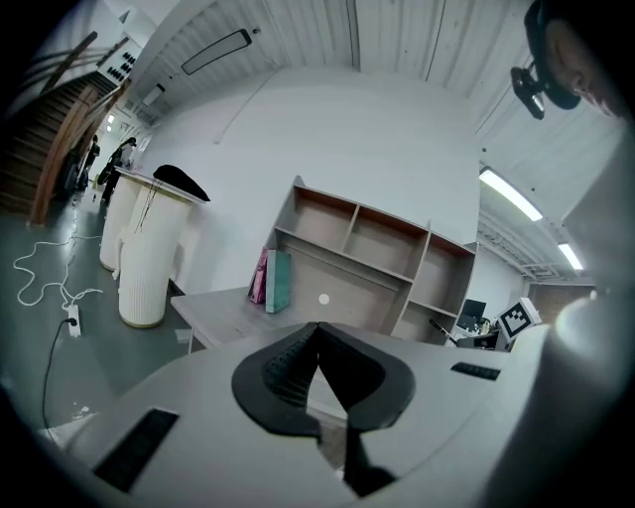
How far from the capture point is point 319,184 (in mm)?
770

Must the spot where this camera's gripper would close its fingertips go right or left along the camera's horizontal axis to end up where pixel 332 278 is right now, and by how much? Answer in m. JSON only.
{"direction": "right", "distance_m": 0.076}

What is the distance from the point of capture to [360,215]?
680 mm

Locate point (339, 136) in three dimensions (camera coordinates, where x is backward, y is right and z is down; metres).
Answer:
(-0.784, 0.152, -0.703)

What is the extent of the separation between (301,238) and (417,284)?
0.57 metres

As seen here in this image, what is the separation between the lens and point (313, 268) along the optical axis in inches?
28.34

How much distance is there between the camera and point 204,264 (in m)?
0.87

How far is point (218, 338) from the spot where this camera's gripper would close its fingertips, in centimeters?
36.3

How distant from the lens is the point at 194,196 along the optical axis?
0.57 meters

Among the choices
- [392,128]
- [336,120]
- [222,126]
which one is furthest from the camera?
[222,126]

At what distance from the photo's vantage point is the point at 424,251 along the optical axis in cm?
50.6

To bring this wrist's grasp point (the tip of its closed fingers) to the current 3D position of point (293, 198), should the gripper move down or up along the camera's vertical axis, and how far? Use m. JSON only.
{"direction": "up", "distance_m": 0.303}

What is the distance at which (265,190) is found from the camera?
835mm

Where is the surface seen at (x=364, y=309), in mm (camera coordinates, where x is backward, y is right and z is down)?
(-650, 229, 271)

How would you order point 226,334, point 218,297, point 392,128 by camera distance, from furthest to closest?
point 392,128
point 218,297
point 226,334

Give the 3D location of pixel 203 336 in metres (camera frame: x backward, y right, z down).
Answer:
(-0.293, -0.278, 0.216)

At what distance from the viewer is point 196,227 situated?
927 millimetres

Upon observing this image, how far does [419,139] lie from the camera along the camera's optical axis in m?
0.68

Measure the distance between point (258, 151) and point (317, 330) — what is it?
3.808 feet

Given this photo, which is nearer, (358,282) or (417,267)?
(417,267)

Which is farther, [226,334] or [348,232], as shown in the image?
[348,232]

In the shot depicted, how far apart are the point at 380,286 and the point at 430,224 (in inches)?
15.63

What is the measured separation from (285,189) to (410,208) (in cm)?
67.6

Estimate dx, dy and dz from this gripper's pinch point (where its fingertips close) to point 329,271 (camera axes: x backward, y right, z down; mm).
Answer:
(-592, 62, 44)

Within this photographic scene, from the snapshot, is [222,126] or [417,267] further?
[222,126]

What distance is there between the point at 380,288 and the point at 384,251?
172mm

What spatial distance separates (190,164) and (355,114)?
1.49 metres
